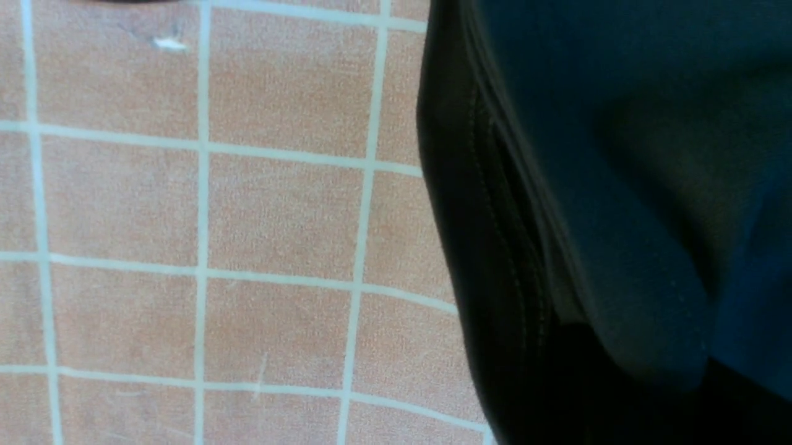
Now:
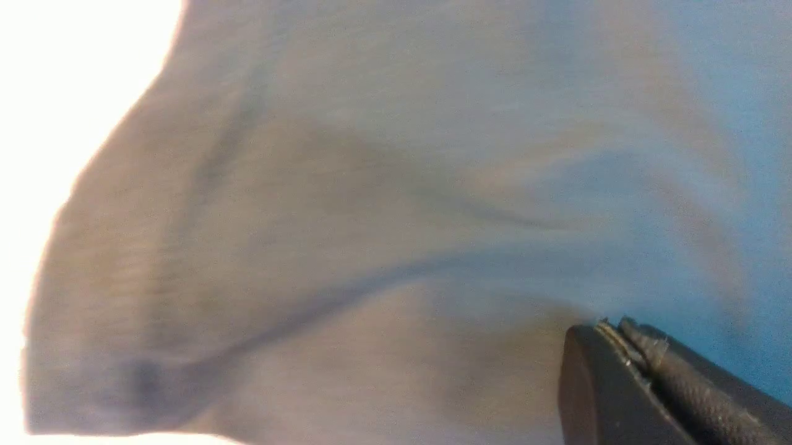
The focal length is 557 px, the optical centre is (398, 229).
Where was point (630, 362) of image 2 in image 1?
on the gripper
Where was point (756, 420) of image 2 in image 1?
on the gripper
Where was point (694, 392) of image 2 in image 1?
on the gripper
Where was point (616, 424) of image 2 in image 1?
on the gripper
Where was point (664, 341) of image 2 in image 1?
on the gripper
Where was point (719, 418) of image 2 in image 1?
on the gripper
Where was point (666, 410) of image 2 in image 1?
on the gripper
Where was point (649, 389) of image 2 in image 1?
on the gripper
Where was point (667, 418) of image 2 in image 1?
on the gripper
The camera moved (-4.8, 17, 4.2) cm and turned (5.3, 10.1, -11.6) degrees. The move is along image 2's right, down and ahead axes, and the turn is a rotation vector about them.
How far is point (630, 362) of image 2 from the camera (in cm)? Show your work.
In image 1: it moves with the camera, so can't triangulate
Depth ≈ 10.0 cm
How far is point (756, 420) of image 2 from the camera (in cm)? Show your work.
In image 1: it moves with the camera, so can't triangulate
Depth ≈ 8.6 cm
